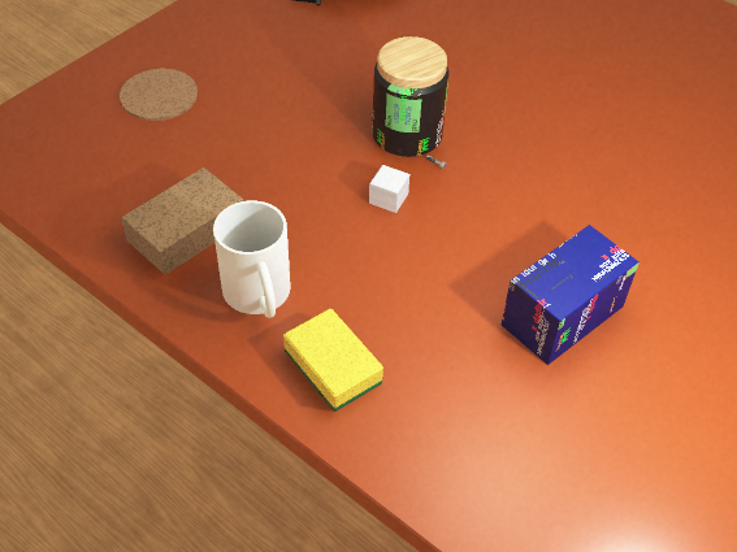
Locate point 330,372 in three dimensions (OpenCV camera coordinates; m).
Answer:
(-0.036, 0.092, 0.947)

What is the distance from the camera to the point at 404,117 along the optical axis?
1.129m

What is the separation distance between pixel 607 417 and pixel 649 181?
342mm

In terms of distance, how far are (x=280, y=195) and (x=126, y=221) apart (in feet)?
0.591

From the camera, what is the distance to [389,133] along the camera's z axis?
115.6cm

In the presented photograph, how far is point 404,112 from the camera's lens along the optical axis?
3.686ft

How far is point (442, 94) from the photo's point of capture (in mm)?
1126

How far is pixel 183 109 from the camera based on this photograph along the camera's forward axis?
1223 millimetres

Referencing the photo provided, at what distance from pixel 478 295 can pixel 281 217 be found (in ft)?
0.748

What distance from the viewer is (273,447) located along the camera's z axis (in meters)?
1.805

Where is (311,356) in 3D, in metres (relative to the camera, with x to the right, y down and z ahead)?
(-0.055, 0.078, 0.958)

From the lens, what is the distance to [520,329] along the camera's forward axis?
99.8cm

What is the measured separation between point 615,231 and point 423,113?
256 millimetres

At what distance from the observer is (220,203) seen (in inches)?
42.28

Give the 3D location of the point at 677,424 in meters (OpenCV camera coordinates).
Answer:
(0.299, 0.143, 0.952)

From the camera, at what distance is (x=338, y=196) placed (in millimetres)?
1138

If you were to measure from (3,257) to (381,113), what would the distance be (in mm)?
1230

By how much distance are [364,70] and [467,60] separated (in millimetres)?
138
